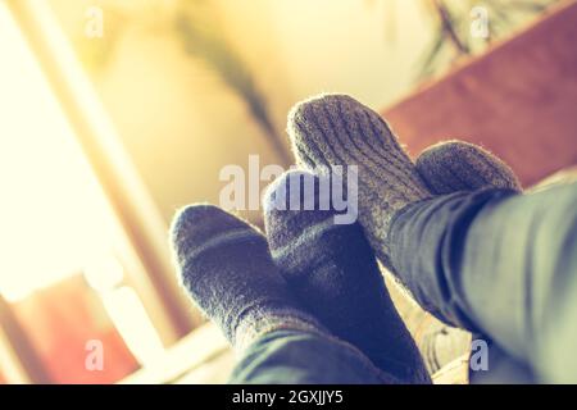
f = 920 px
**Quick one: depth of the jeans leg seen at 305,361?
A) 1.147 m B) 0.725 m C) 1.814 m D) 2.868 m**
B

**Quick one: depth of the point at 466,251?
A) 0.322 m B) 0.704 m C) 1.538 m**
B

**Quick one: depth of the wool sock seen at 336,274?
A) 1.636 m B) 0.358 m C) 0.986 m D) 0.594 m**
C

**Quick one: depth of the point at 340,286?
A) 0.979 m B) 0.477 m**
A

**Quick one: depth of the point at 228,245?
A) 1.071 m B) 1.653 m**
A

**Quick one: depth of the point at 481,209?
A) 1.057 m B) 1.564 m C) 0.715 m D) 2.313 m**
C

